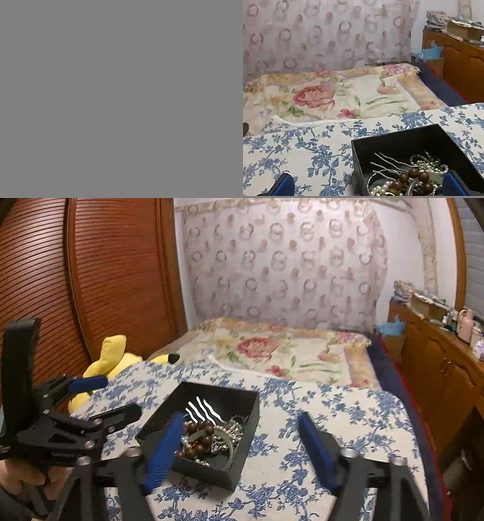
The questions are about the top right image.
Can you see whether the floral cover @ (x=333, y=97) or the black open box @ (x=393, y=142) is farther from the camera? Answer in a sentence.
Between the floral cover @ (x=333, y=97) and the black open box @ (x=393, y=142), the object deeper in the scene is the floral cover.

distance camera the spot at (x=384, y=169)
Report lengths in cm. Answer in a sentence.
From the lens, the spot at (x=384, y=169) is about 24.1 centimetres away.

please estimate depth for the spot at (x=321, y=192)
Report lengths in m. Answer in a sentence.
The spot at (x=321, y=192) has a depth from the camera of 0.217 metres.

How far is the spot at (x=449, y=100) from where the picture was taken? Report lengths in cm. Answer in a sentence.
The estimated depth of the spot at (x=449, y=100) from the camera is 99.7 centimetres.

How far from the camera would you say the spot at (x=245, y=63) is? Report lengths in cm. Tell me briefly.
The depth of the spot at (x=245, y=63) is 177.0 centimetres.

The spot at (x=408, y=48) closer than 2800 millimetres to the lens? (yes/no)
yes

